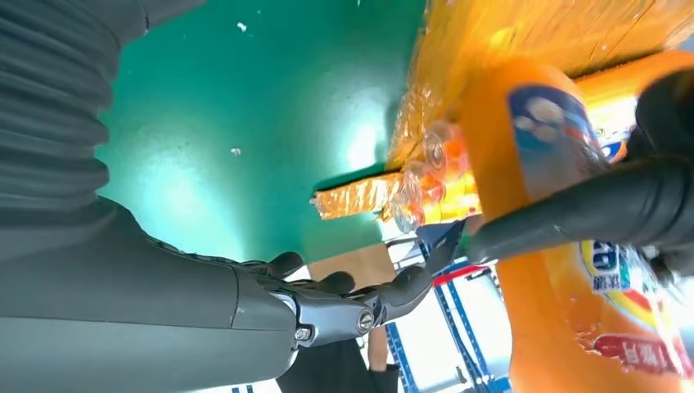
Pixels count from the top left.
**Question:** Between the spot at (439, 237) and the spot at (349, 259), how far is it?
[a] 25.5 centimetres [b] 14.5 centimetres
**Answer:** a

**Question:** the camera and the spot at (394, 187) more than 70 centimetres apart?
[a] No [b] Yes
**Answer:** a

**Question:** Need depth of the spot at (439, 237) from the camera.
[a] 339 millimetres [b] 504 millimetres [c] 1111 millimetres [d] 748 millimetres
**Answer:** d

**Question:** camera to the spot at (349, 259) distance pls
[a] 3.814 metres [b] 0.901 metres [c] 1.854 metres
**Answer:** b

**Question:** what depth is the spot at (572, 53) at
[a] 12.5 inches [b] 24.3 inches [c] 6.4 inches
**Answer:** a

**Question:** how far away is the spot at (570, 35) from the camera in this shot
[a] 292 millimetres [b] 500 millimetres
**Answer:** a

